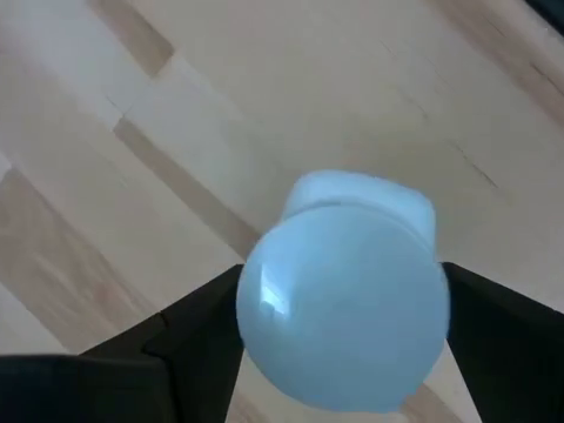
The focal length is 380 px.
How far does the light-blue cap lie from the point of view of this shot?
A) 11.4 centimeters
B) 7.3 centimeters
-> B
